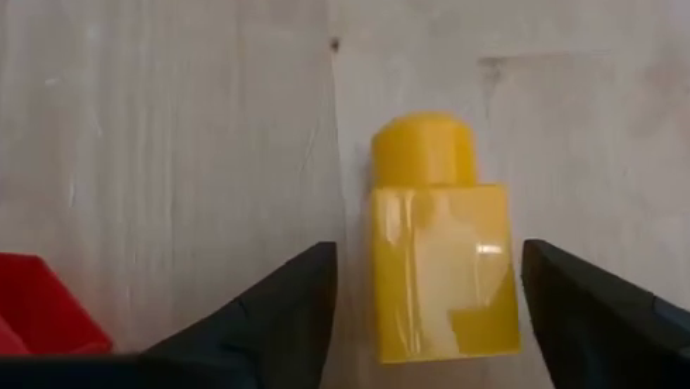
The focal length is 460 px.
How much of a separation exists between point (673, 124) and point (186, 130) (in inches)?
6.09

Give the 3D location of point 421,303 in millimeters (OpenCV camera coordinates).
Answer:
(16, 23, 95)

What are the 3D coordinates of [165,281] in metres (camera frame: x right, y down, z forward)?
(-0.047, 0.023, 0.126)

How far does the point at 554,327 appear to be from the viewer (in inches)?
3.39

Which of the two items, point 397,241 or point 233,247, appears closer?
point 397,241

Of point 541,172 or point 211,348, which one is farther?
point 541,172

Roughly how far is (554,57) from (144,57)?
12.9cm

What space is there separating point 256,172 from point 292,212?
15 millimetres

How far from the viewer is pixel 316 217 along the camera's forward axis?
130 mm

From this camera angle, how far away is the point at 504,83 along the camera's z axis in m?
0.14

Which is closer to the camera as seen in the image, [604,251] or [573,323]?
[573,323]

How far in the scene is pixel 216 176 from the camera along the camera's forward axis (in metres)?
0.13

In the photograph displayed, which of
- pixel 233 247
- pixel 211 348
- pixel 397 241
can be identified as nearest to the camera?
pixel 211 348

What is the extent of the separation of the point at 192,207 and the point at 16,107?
57mm

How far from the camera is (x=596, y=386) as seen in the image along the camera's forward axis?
0.237ft

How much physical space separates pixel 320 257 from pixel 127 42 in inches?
3.67

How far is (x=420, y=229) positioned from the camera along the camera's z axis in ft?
0.32

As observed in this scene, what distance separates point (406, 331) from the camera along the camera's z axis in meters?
0.09

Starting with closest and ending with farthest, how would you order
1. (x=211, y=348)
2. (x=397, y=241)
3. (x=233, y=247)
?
1. (x=211, y=348)
2. (x=397, y=241)
3. (x=233, y=247)

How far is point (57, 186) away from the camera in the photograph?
0.13 m

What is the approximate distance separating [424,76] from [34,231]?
11.7 centimetres

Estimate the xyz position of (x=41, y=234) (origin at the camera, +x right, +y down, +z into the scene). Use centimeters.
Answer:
(-8.0, 1.0, 12.7)

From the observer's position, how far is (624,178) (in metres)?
0.14
